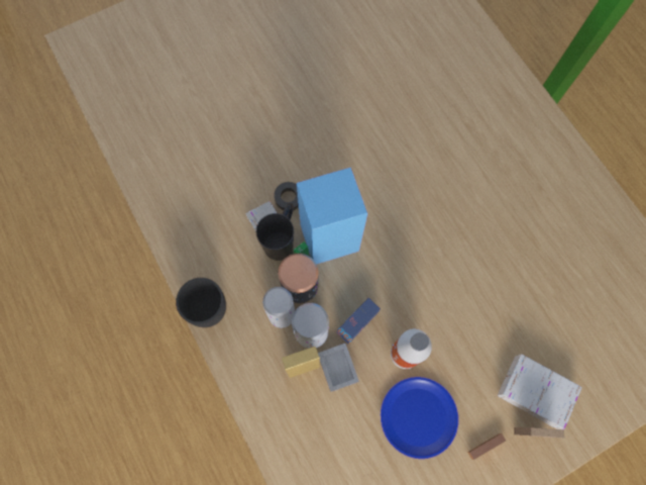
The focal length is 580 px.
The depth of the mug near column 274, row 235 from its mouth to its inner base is 9.5 cm.
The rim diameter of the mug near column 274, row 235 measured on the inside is 7.1 cm.
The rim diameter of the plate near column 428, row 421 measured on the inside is 13.8 cm.
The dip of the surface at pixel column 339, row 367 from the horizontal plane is 0 degrees.
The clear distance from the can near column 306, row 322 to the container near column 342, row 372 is 1.3 cm.
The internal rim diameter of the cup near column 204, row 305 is 8.1 cm.
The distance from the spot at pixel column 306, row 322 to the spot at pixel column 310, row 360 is 8.5 cm.
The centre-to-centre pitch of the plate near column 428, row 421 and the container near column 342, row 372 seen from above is 17.7 cm.
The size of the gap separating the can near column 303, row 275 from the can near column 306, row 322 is 2.5 cm.
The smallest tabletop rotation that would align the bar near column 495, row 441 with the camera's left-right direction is 28 degrees.
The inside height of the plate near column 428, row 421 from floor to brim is 0.8 cm.
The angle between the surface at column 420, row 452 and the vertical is 66 degrees.
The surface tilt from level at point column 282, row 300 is 0 degrees.
